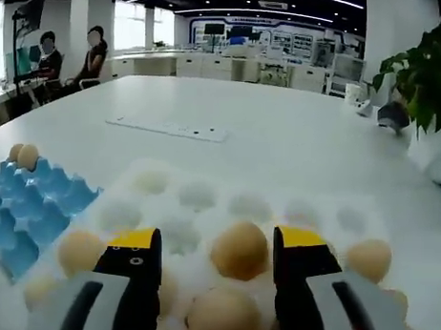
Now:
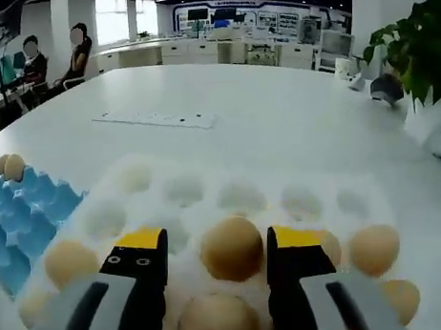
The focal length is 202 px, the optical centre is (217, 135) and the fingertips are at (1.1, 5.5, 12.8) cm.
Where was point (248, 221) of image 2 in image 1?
[256, 226]
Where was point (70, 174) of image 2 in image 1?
[85, 170]
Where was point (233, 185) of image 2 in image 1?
[242, 196]
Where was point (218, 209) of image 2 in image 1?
[228, 215]
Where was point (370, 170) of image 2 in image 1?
[371, 192]
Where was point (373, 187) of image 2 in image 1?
[373, 207]
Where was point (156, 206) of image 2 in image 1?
[170, 209]
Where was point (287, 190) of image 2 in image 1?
[291, 204]
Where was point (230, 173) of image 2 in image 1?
[240, 184]
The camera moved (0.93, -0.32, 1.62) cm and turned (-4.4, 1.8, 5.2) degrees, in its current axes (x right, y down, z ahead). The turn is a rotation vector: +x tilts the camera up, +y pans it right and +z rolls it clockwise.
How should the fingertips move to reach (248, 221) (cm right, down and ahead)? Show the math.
In image 1: (256, 226)
Lens distortion: too large to triangulate
Depth ≈ 12.0 cm
Right of the camera ≈ 2.0 cm
Down from the camera ≈ 5.5 cm
From the fingertips = (right, down, depth) - fingertips = (2.0, 5.5, 12.0) - (1.1, 5.5, 12.8) = (0.9, 0.0, -0.8) cm
Between the fingers? yes
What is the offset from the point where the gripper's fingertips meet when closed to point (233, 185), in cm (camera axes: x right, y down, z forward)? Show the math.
In image 1: (242, 196)
Lens distortion: small
Corrected for the turn = (242, 196) rotated by (4.4, -1.8, -5.2) degrees = (240, 177)
Shift in y = 177 - 185 = -8 px, too small to triangulate
Depth ≈ 18.0 cm
Right of the camera ≈ 1.5 cm
Down from the camera ≈ 4.6 cm
From the fingertips = (right, down, depth) - fingertips = (1.5, 4.6, 18.0) - (1.1, 5.5, 12.8) = (0.4, -0.9, 5.2) cm
Between the fingers? no
